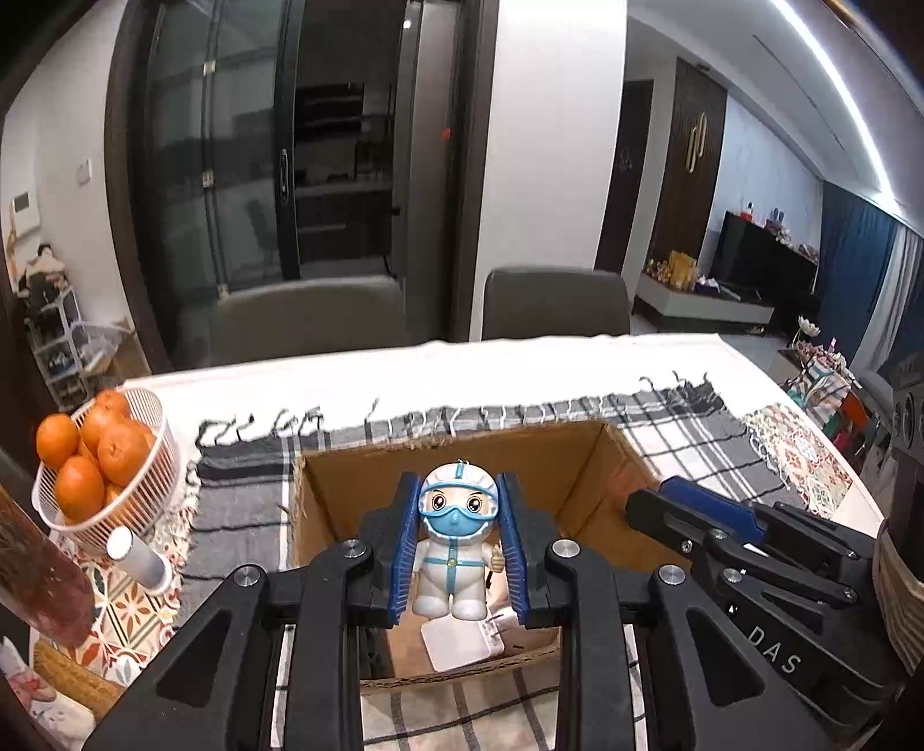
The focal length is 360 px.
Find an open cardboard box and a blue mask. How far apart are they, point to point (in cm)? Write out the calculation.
Open cardboard box: at (347, 491), depth ≈ 24.0 cm
Blue mask: at (454, 523), depth ≈ 9.8 cm
Gap across the image ≈ 8.5 cm
Depth gap = 24.0 - 9.8 = 14.2 cm
Straight-line distance = √(gap across the image² + depth gap²) = √(8.5² + 14.2²) = 16.5 cm
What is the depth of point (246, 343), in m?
0.540
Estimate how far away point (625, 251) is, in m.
2.655
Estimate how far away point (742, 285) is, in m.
2.521
